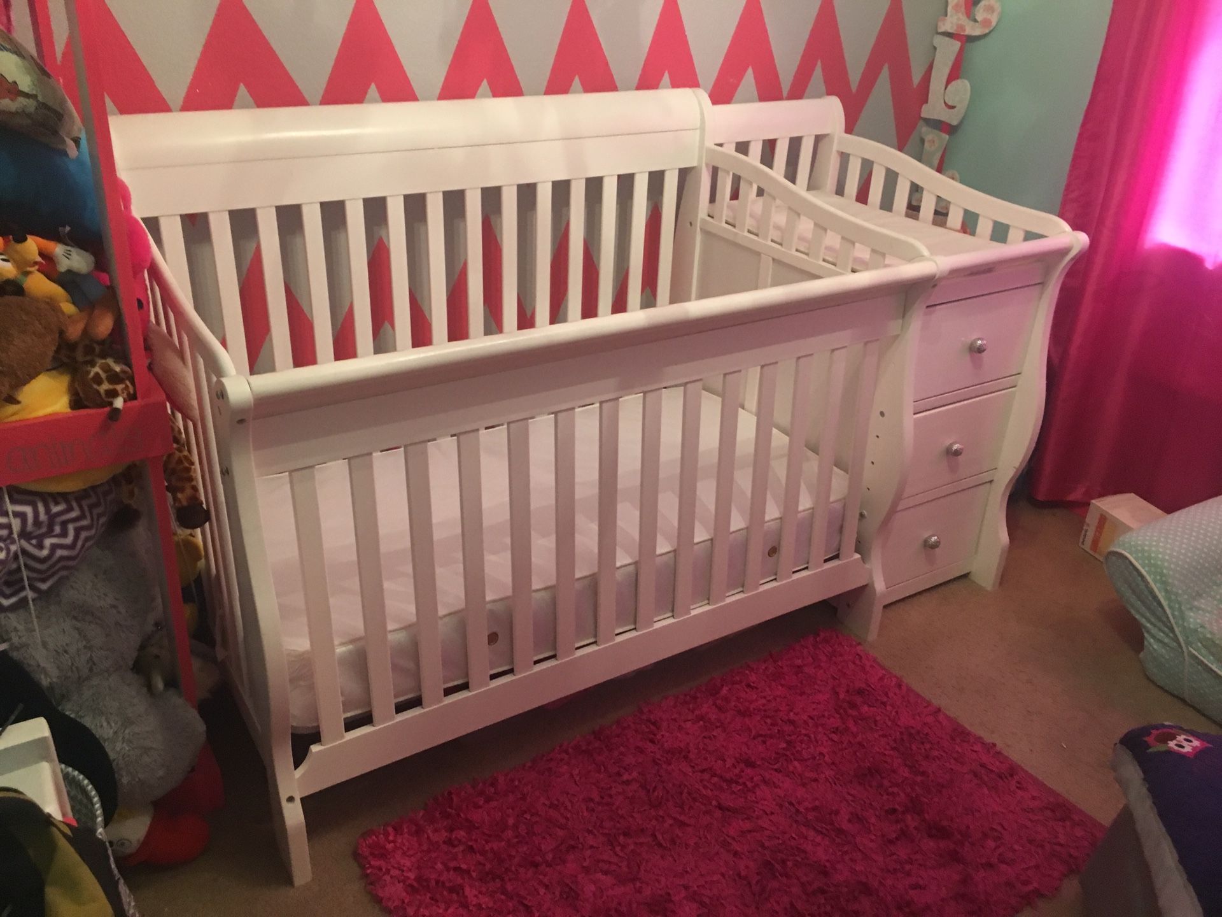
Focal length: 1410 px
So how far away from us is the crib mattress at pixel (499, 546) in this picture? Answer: 259.6 centimetres
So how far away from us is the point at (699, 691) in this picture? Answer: 287.0 centimetres
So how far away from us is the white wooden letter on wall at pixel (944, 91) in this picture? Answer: 366.6 centimetres
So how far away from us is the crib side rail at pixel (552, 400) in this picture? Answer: 235.8 centimetres
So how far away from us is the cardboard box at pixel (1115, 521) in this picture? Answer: 337.5 centimetres
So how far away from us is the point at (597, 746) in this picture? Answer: 271.9 centimetres
